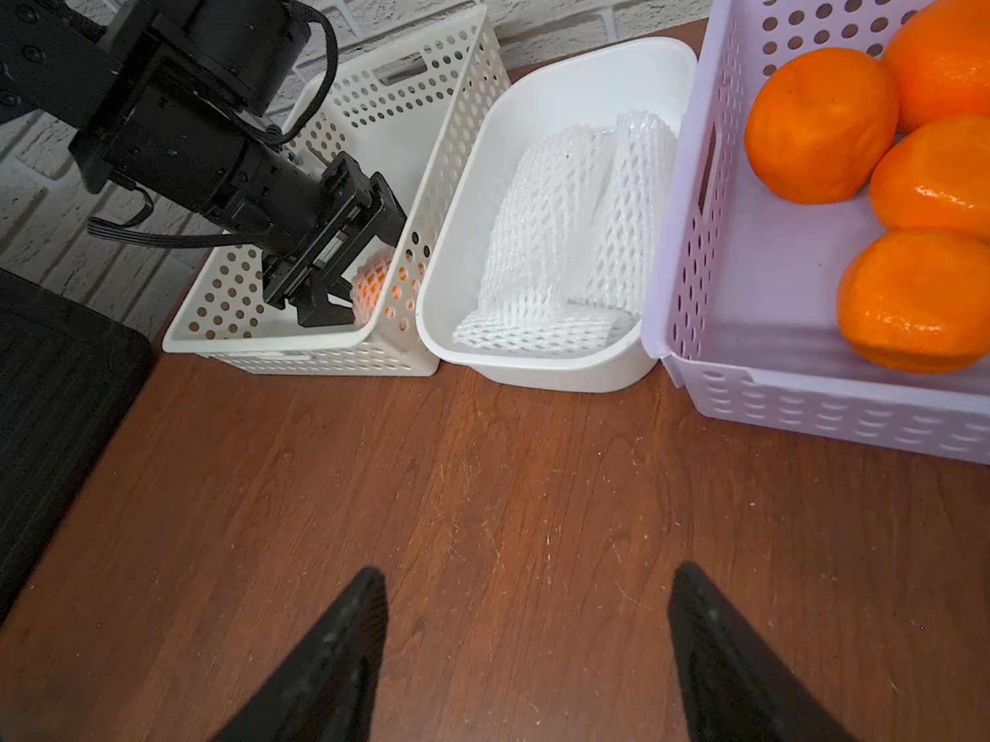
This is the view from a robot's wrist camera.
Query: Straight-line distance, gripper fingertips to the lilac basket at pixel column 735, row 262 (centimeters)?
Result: 24.0
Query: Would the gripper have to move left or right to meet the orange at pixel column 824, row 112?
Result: right
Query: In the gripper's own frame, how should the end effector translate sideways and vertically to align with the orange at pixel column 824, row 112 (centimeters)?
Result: 14.7 right; 8.1 up
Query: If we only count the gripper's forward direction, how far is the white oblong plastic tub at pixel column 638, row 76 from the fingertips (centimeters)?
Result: 32.0
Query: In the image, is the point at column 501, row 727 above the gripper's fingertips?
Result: no
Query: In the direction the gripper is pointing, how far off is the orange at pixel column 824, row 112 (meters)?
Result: 0.188
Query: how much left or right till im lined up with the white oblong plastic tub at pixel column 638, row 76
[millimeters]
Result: 78 right
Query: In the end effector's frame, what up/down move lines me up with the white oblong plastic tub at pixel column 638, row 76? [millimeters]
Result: 101 up
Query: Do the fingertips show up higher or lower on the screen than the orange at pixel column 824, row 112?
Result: lower
